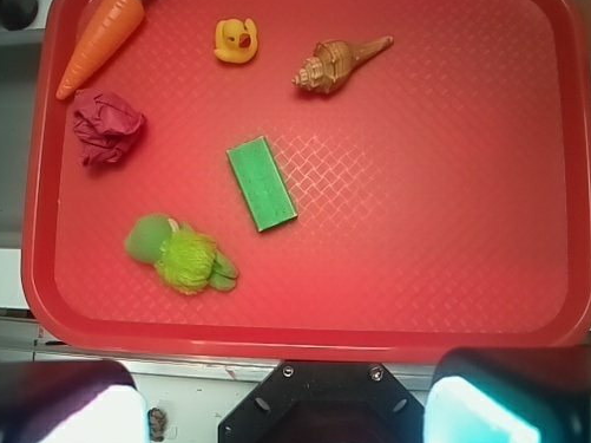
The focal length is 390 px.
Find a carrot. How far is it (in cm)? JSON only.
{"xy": [103, 34], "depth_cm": 27.9}
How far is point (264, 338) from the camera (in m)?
0.271
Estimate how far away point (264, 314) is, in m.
0.279
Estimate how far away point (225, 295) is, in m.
0.281
